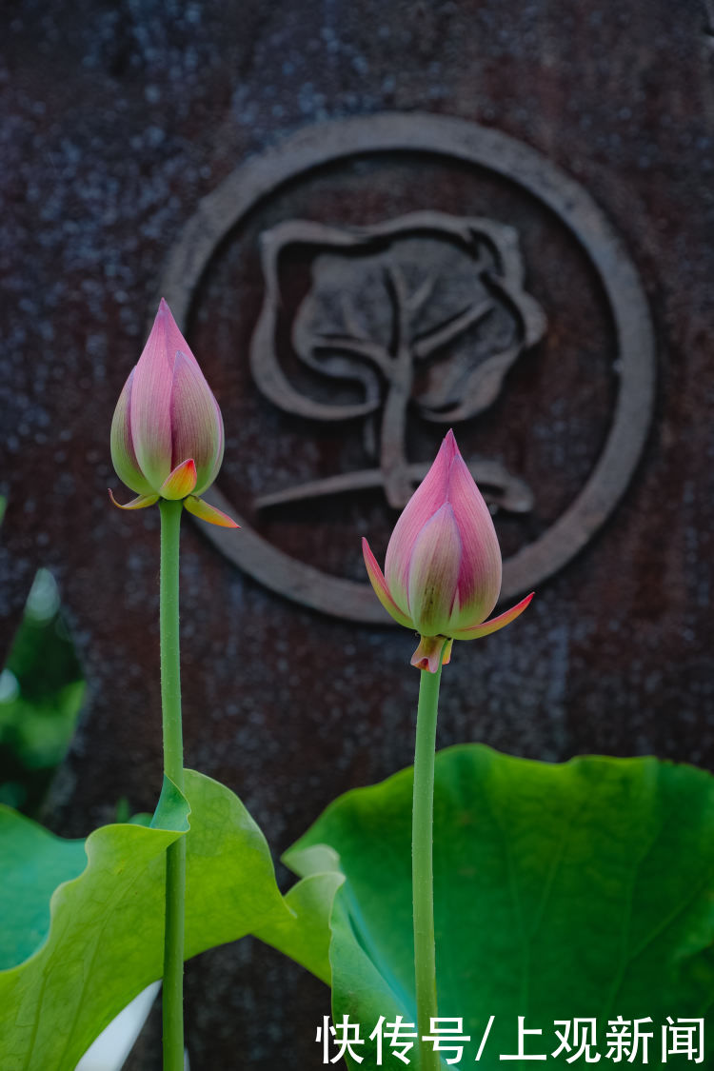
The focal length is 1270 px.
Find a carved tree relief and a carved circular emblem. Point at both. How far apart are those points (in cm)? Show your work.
Carved tree relief: pixel (399, 326), depth ≈ 98.9 cm
Carved circular emblem: pixel (414, 345), depth ≈ 99.3 cm
Offset in the image plane ≈ 1.9 cm
Depth offset = 99.3 - 98.9 = 0.4 cm
Straight-line distance = √(offset in the image plane² + depth offset²) = √(1.9² + 0.4²) = 1.9 cm
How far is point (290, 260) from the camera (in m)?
1.00
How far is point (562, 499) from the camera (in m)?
1.01
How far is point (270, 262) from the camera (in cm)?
97.4
